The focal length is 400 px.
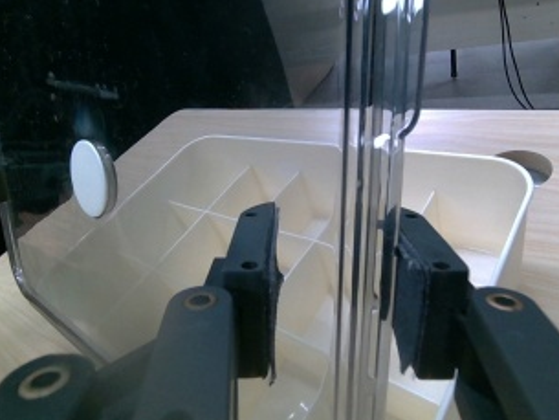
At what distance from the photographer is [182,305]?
0.211 ft

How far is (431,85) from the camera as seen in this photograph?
1662 mm

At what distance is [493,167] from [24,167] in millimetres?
280

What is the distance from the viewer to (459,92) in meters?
1.543

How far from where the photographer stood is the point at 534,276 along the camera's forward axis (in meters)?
0.240

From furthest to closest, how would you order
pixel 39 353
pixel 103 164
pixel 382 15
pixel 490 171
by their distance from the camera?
pixel 39 353
pixel 490 171
pixel 103 164
pixel 382 15

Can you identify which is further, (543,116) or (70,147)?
(543,116)

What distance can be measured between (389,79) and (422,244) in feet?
0.111

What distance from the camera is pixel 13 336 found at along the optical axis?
1.303 ft

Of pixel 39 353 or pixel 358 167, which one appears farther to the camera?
pixel 39 353

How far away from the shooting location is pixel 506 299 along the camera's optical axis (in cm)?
6.8

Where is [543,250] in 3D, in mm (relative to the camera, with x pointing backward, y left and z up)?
(-250, -171, -26)

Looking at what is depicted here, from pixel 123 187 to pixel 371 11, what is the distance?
0.520ft

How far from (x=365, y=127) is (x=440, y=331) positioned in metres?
0.040

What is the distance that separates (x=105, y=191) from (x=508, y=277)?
212mm

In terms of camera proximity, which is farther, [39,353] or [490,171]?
[39,353]

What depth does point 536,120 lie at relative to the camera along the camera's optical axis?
1.119ft

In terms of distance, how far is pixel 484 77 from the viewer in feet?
5.047

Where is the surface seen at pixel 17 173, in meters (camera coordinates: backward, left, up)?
(-0.259, 0.167, 0.023)

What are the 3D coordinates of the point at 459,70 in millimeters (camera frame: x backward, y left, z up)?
(-1663, -763, 592)

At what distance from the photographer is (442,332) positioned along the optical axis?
7.3cm

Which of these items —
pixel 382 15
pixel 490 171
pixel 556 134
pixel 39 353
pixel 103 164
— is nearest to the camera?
pixel 382 15

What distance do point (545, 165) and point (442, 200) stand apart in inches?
4.55
